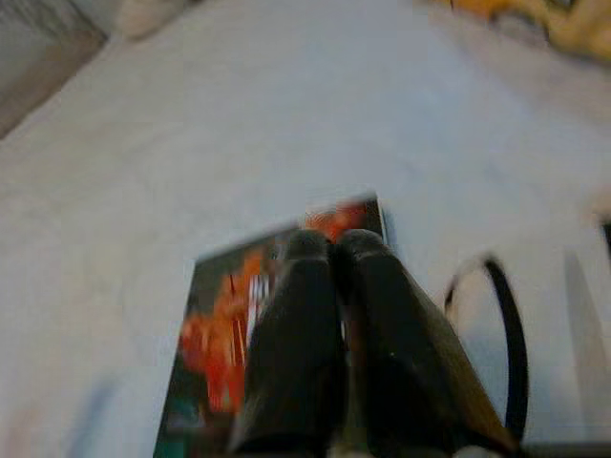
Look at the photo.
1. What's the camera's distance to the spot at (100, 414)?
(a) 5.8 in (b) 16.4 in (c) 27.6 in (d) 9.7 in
d
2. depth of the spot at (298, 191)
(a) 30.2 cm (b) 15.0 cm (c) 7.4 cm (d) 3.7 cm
a
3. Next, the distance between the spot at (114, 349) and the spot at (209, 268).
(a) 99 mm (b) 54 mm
a
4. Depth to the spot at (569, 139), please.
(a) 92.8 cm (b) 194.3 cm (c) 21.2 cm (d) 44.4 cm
c
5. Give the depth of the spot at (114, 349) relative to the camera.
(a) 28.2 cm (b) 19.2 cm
a
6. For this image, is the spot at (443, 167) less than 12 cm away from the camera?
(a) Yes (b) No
b
